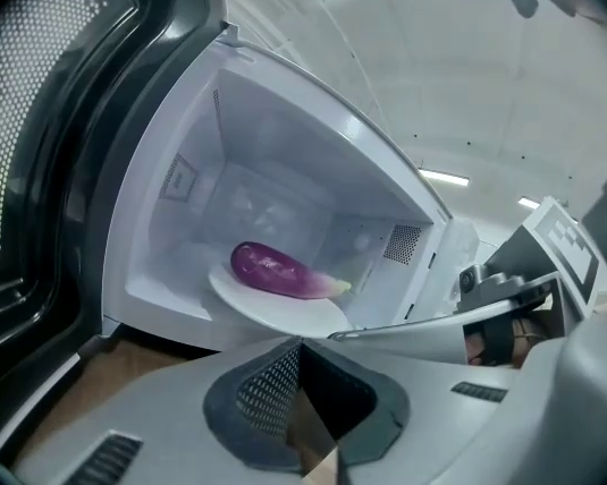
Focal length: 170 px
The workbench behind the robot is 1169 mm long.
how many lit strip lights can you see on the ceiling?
two
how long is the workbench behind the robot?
The workbench behind the robot is 1169 mm long.
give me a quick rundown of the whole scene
A gripper is pointed into an open microwave with a white interior. Inside, a purple eggplant is lying on a white plate. Behind it there's a pale ceiling with strip lights, and a camera-like device is mounted on the right.
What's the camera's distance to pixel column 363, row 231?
30.4 cm.
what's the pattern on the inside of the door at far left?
small perforated dots
